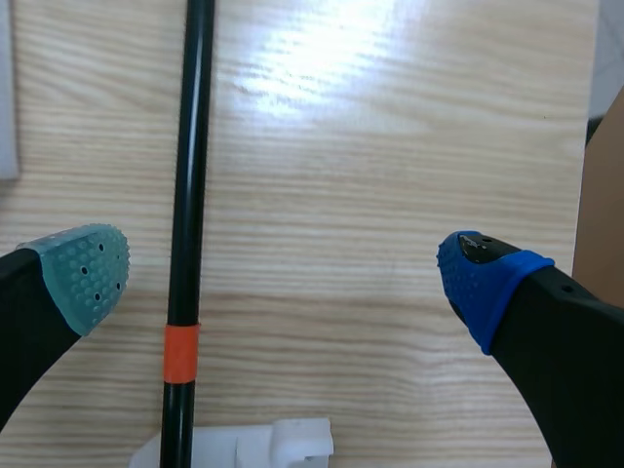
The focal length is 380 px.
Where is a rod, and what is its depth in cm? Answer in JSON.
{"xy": [182, 314], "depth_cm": 14.5}
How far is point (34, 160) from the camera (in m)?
0.15
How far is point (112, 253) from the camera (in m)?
0.10
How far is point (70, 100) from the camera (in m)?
0.15
